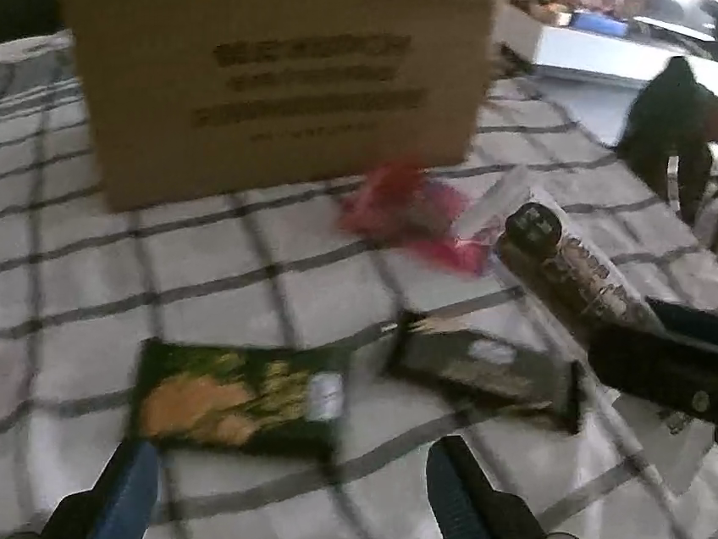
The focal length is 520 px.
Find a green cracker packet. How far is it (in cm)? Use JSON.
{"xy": [196, 395], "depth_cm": 19.4}
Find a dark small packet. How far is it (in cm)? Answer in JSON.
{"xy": [502, 376], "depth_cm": 20.3}
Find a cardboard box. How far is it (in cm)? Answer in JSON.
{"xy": [262, 47], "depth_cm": 22.9}
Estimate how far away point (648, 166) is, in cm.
40.4
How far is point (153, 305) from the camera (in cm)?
23.9
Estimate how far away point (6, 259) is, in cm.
26.1
